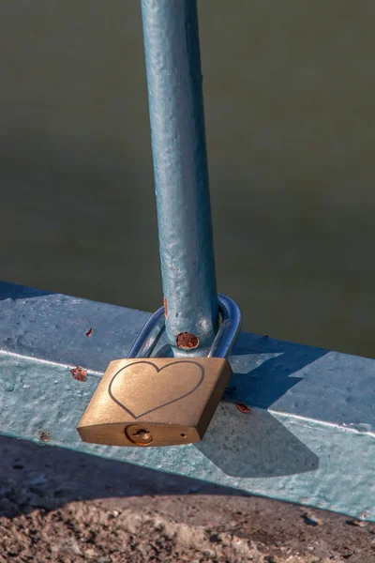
30 cm — is point (163,25) closer than that to the camera?

no

Point (3,422) is how far from the camera in cm?

around 49.7 cm

what depth is the metal shackle loop at
(in cm)

around 44.6 cm

Distance of the brass padlock near (161,390) relative to the metal shackle loop near (217,343) in cm?

around 2.8 cm

Need depth of the brass padlock from the camera. (in cm)

around 42.8 cm

For this image, is point (20,453) less than 28 cm away from the camera?

no

